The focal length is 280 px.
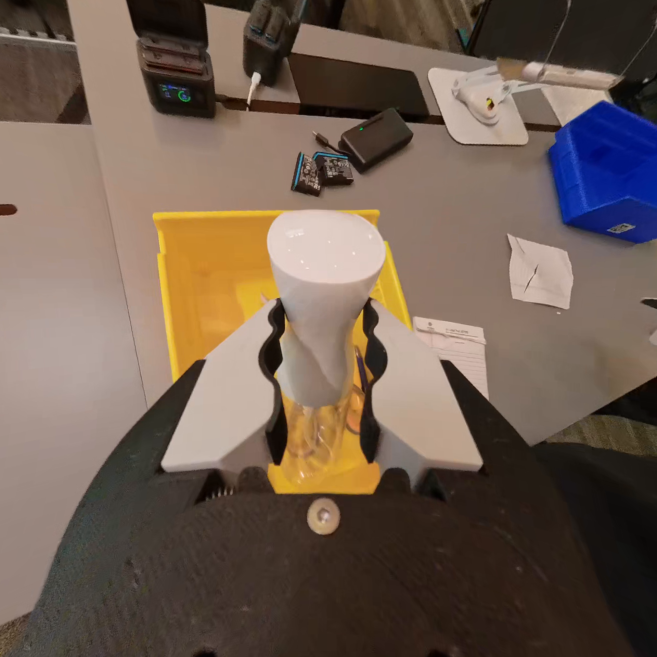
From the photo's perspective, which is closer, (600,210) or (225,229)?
(225,229)

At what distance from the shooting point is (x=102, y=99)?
326 mm

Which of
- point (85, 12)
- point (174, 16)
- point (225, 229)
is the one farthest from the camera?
point (85, 12)

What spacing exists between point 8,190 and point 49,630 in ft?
2.33

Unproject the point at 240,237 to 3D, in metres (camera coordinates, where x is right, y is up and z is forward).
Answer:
(-0.087, 0.089, 0.272)

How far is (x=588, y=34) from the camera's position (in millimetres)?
385

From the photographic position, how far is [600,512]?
287 mm

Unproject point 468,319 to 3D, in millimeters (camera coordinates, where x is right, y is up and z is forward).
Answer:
(223, 14, 438)

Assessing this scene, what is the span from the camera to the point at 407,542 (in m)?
0.05

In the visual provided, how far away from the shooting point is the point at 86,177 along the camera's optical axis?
510 mm

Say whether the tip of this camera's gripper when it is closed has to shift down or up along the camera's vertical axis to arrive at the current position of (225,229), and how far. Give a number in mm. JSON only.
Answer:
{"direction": "up", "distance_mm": 77}

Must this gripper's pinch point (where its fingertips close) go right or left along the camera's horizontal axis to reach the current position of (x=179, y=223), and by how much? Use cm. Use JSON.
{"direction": "left", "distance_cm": 12.6}

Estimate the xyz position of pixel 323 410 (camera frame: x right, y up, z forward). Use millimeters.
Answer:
(-5, -85, 288)

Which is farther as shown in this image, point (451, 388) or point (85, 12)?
point (85, 12)

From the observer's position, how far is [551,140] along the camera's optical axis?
62.6 centimetres

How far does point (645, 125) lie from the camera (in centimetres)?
57.0

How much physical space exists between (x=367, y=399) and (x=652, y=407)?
57.47 inches

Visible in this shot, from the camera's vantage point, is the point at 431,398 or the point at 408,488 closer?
the point at 408,488

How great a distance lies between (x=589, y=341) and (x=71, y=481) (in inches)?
35.65

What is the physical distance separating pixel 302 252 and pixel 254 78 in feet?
1.42

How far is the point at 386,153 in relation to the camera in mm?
432

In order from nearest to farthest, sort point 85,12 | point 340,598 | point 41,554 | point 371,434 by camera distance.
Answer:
1. point 340,598
2. point 371,434
3. point 85,12
4. point 41,554

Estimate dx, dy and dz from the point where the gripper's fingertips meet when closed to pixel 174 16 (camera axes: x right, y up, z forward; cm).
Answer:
(-16.9, 32.6, 14.8)

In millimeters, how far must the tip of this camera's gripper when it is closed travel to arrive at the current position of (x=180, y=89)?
359

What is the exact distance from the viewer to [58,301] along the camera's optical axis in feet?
1.50

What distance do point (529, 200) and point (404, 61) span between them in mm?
360

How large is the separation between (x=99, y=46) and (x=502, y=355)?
2.265 ft
